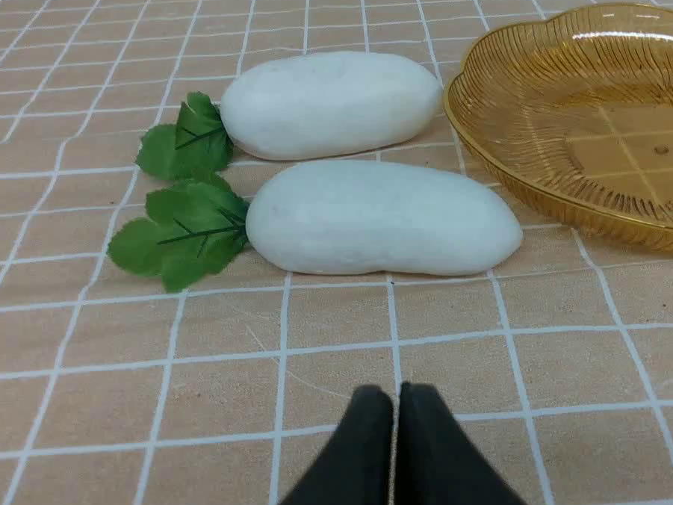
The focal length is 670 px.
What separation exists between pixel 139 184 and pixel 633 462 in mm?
288

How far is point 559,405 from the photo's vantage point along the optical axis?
255mm

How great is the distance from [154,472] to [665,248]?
0.235 m

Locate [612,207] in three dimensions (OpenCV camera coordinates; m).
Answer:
(0.141, -0.023, 0.338)

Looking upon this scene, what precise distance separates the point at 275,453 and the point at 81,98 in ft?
1.051

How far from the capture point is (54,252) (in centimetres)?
34.6

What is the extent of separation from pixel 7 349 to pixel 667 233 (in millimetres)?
286

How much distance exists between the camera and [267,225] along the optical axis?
1.008 feet

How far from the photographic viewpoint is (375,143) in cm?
38.6

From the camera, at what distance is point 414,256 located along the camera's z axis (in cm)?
29.9

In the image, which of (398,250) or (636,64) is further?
(636,64)

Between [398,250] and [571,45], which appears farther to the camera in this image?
[571,45]

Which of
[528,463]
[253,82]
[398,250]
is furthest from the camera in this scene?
[253,82]

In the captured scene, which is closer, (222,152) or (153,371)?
(153,371)

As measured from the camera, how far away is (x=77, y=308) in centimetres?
31.4

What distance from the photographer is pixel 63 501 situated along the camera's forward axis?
0.243m

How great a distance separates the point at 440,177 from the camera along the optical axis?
0.308 m

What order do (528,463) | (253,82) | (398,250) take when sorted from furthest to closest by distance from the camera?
1. (253,82)
2. (398,250)
3. (528,463)

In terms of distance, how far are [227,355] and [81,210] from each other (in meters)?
0.141

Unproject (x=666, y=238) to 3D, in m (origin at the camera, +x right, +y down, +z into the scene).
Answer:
(0.145, -0.006, 0.289)

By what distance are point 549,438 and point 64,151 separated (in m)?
0.324

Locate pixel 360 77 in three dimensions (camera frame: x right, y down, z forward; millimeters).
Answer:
(13, -94, 366)

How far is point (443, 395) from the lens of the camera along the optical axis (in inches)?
10.35
